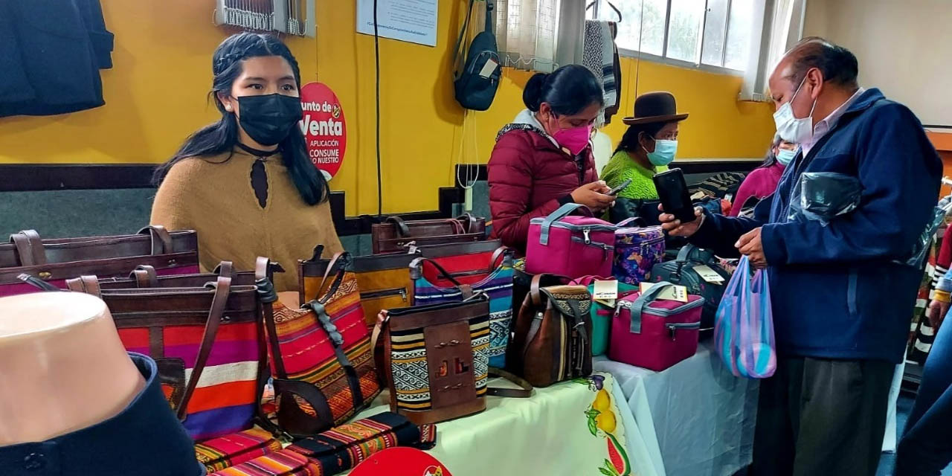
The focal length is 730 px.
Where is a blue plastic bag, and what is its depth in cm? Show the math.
Position in the image: (747, 325)
Opposite edges: (744, 257), (748, 378)
Size in the image = sqrt((748 - 744)**2 + (378 - 257)**2) = 121 px
Actual size ~ 31.5 cm
Depth = focal length * actual size / size in the image = 730 * 31.5 / 121 = 190.0 cm
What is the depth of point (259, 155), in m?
1.814
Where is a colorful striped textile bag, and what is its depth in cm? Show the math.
Position in the image: (196, 346)
Opposite edges: (95, 277), (259, 414)
Size in the image = sqrt((259 - 95)**2 + (414 - 277)**2) = 214 px
Actual size ~ 36.5 cm
Depth = focal length * actual size / size in the image = 730 * 36.5 / 214 = 124.5 cm
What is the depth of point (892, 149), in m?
1.609
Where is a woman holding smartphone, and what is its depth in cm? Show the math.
Position in the image: (547, 155)
Opposite edges: (512, 245), (581, 67)
Size in the image = sqrt((581 - 512)**2 + (245 - 67)**2) = 191 px
Actual size ~ 61.3 cm
Depth = focal length * actual size / size in the image = 730 * 61.3 / 191 = 234.3 cm
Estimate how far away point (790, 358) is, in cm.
184.7
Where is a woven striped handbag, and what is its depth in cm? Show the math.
Position in the image: (321, 355)
Opposite edges: (309, 435), (336, 254)
Size in the image = sqrt((336 - 309)**2 + (435 - 254)**2) = 183 px
Actual size ~ 34.4 cm
Depth = focal length * actual size / size in the image = 730 * 34.4 / 183 = 137.2 cm
